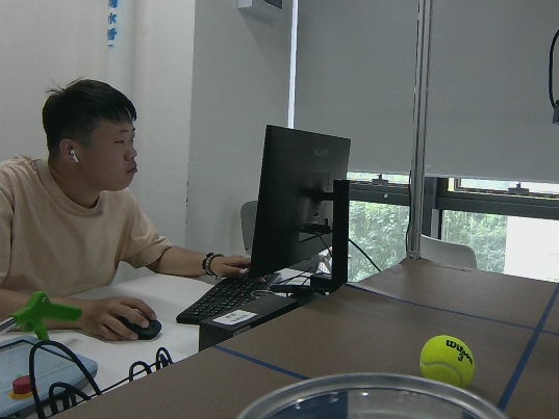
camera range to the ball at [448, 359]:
59.8 cm
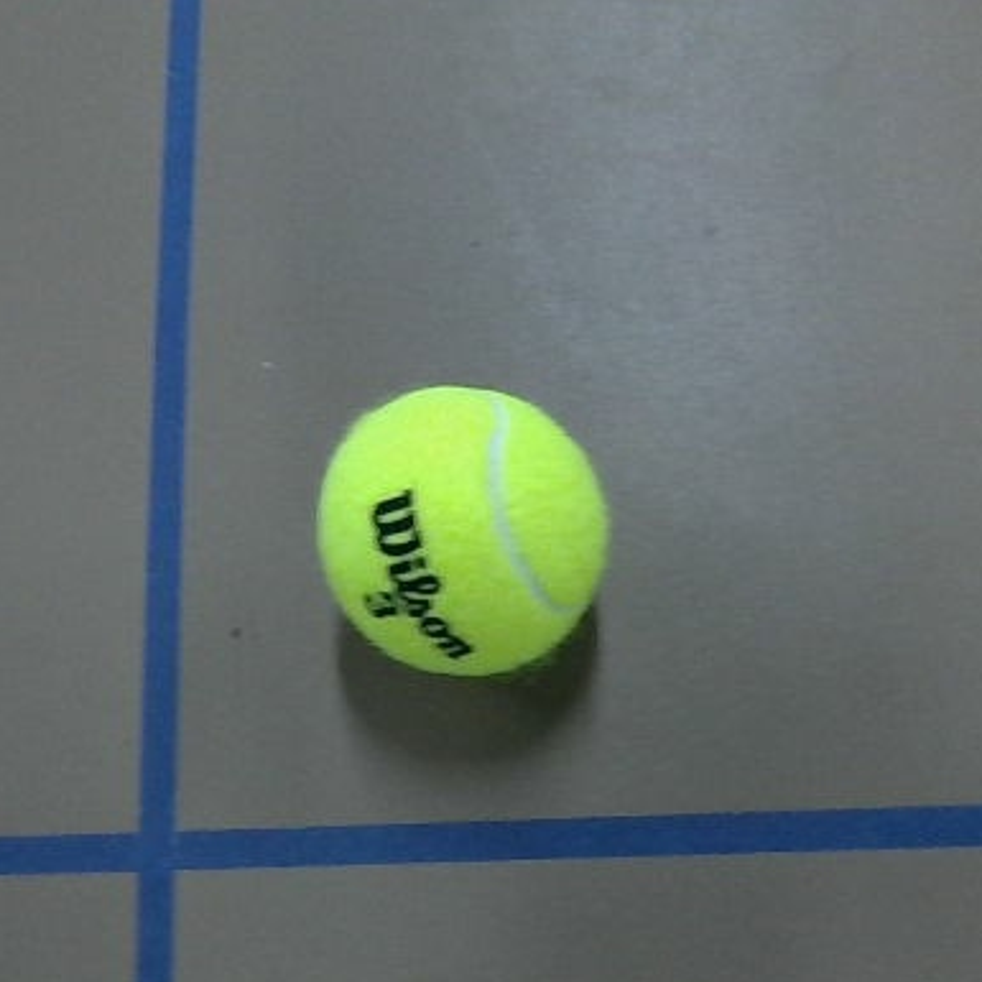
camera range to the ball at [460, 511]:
25.7 cm
